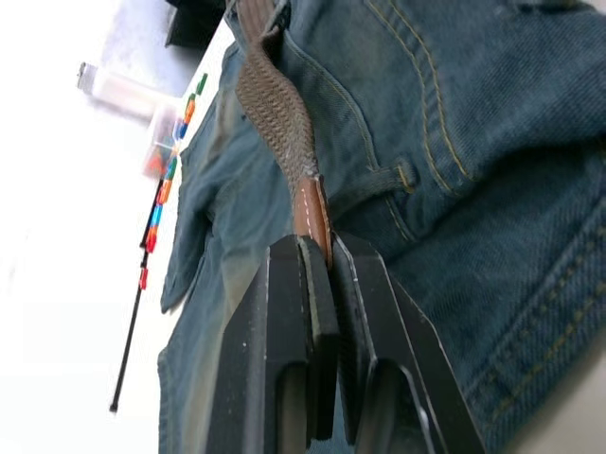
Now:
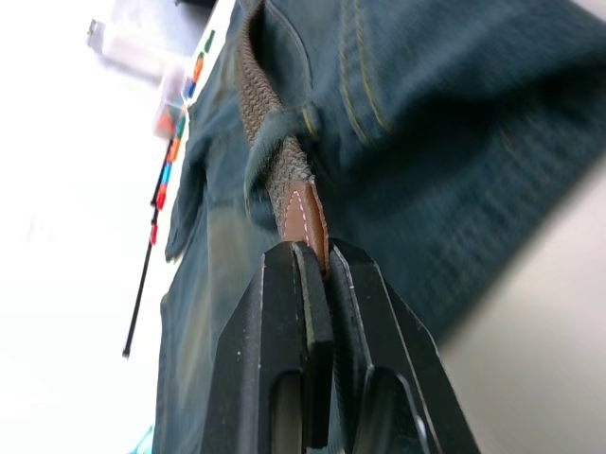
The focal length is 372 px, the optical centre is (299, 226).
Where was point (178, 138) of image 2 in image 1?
[169, 179]
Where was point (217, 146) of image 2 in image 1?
[225, 192]
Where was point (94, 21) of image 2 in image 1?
[84, 63]
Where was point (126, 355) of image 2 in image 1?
[113, 410]
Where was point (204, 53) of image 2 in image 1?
[195, 95]
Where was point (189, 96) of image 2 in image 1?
[181, 136]
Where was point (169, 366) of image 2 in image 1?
[172, 434]
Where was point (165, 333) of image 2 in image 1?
[164, 395]
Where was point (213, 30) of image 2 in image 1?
[206, 73]
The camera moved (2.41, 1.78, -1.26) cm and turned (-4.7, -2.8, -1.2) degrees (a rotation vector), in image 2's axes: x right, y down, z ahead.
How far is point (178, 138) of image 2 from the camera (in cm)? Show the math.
Match in image 1: (169, 179)
Lens distortion: small
With the camera's turn undone = (169, 179) rotated by (4.7, 2.8, 1.2) degrees = (189, 146)
Disparity in x = 189 - 178 = 11 px
Pixels from centre = 189 - 299 = -110 px
Depth = (focal length * move right - pixels from centre * move ahead) / disparity = (372 * 2.41 - (-110) * (-1.26)) / 11 = (896.52 - 138.6) / 11 = 757.92 / 11 = 68.9 cm
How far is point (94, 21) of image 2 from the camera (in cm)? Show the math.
Match in image 1: (84, 63)
Lens distortion: small
With the camera's turn undone = (84, 63) rotated by (4.7, 2.8, 1.2) degrees = (103, 26)
Disparity in x = 103 - 94 = 9 px, too small to triangulate
Depth by eye ≈ 71.4 cm
